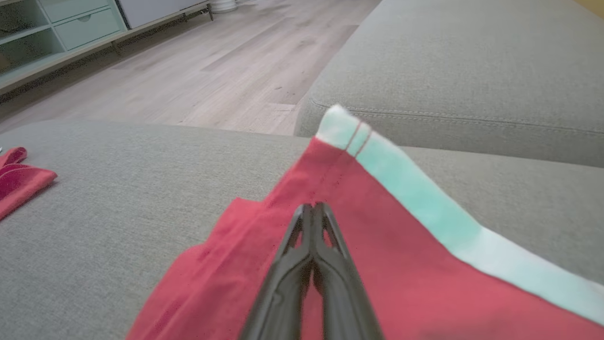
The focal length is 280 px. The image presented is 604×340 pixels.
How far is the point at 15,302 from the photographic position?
0.517 feet

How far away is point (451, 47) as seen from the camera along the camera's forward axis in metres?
0.45

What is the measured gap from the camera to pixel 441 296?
0.409ft

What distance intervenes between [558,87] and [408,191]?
0.34 meters

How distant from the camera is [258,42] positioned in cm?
196.4

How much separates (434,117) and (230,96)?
1106 millimetres

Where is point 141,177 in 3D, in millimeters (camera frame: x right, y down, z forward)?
(-140, 7, 248)

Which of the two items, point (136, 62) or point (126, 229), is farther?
point (136, 62)

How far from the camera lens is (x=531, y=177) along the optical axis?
209 mm

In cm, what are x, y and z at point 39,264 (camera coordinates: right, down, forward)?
(-17.0, 6.1, 17.9)

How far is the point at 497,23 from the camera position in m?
0.51

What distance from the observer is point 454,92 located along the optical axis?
371mm

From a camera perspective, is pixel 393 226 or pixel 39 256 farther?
pixel 39 256

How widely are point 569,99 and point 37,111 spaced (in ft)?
6.94

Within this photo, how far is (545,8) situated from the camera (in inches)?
23.06

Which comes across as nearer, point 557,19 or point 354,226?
point 354,226

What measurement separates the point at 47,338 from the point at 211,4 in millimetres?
3124

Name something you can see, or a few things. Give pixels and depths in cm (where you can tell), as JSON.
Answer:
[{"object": "red fabric", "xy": [389, 259], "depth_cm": 13.7}, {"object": "white band", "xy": [430, 201]}, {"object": "low cabinet", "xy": [56, 11], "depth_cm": 159.7}]
